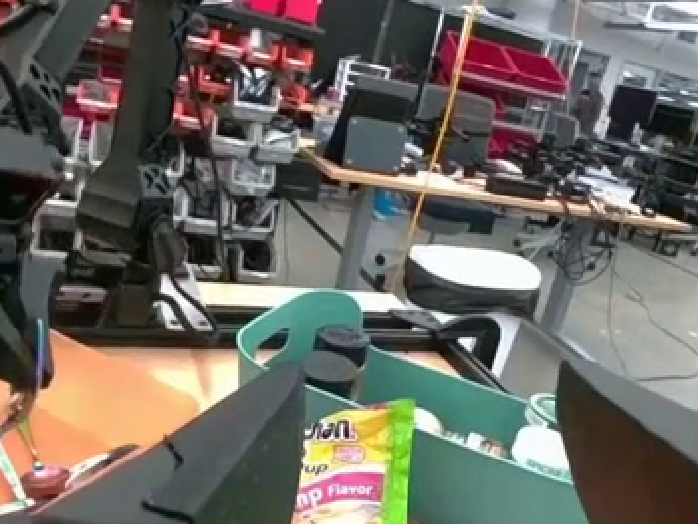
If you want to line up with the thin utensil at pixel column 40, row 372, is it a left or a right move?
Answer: Left
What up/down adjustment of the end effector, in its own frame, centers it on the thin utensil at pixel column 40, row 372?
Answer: 0.114 m down
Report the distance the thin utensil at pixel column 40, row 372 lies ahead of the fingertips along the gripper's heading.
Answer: Approximately 0.207 m
